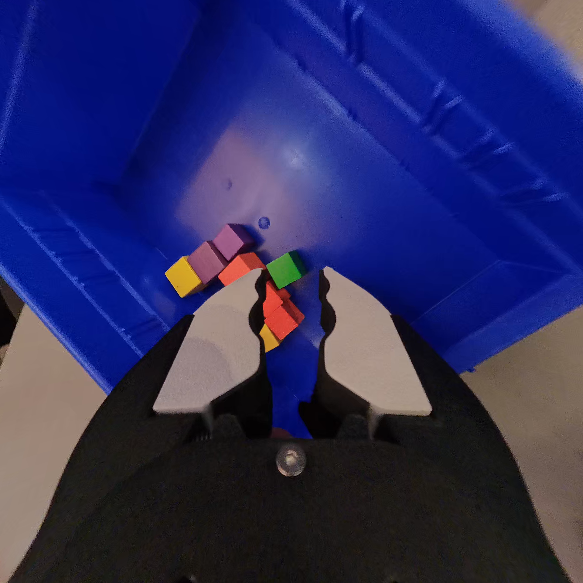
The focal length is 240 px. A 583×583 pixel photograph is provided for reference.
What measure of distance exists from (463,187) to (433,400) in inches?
4.34

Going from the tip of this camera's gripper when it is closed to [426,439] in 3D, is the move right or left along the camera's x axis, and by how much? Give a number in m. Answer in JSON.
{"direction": "right", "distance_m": 0.030}

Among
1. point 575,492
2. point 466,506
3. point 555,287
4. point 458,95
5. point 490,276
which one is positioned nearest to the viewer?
point 466,506

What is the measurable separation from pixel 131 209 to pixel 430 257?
0.838ft

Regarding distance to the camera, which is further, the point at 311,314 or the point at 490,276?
the point at 311,314

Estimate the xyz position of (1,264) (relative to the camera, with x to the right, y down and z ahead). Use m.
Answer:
(-0.168, -0.016, 0.142)

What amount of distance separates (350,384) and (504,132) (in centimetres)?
9.4

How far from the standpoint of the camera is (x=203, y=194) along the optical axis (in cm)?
20.3

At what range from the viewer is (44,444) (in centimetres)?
47.1

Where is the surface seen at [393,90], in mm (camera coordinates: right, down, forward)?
(44, -87, 106)

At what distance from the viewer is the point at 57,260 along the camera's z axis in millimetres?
162

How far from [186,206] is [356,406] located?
0.208m

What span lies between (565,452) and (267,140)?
0.300 meters

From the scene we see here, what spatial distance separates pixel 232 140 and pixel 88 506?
208 mm

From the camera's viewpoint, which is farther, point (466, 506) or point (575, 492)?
point (575, 492)

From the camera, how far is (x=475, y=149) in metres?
0.094

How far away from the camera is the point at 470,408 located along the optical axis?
2.43 inches

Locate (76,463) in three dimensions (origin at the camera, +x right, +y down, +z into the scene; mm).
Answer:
(-46, 36, 52)

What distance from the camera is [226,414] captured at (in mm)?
60

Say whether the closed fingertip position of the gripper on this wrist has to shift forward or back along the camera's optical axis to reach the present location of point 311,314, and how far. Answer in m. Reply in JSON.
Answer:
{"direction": "forward", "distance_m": 0.056}

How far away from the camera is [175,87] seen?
0.620 ft

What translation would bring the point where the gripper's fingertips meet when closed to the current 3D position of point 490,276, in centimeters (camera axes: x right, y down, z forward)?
(11.8, 0.1, 0.4)

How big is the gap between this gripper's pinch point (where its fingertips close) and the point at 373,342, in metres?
0.073

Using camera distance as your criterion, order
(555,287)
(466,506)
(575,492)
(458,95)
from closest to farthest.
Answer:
1. (466,506)
2. (458,95)
3. (555,287)
4. (575,492)

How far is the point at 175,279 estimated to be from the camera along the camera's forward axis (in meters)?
0.198

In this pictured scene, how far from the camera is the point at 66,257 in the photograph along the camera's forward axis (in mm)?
168

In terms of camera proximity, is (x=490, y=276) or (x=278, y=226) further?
(x=278, y=226)
